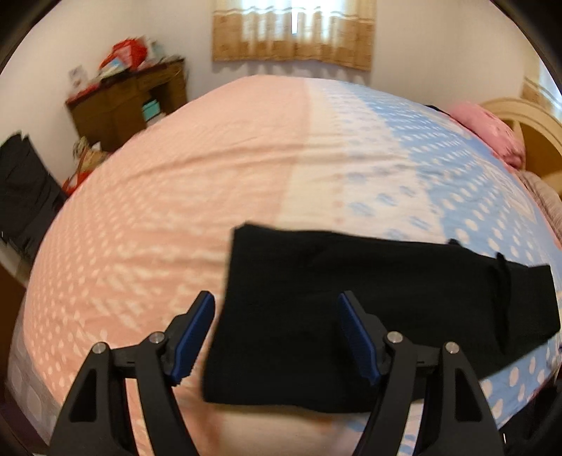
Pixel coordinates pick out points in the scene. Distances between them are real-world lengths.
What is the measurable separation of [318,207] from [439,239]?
170 millimetres

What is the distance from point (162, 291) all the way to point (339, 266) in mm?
142

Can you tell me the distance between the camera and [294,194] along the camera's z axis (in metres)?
0.252

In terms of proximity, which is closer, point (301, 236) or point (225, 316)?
point (225, 316)

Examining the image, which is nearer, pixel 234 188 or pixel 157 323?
pixel 157 323

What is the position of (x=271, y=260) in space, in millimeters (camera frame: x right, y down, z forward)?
(-2, 15, 154)

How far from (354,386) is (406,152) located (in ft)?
1.516

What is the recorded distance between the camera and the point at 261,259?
153 mm

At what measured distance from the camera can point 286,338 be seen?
0.381 feet

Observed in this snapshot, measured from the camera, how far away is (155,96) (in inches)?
60.72

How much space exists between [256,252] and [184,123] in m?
0.422

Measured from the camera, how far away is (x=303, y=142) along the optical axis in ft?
1.156

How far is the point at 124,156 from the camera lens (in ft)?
1.038

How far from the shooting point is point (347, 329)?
0.094 meters

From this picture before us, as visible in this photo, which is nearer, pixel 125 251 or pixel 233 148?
pixel 125 251

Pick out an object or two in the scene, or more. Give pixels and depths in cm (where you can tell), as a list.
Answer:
- pink pillow (492, 130)
- curtain (292, 35)
- cluttered wooden desk (134, 102): 112.2 cm
- headboard (534, 119)
- black pants (404, 288): 15.0 cm

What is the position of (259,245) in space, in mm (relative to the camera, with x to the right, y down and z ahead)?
(-11, 4, 160)

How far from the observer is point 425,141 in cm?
45.3
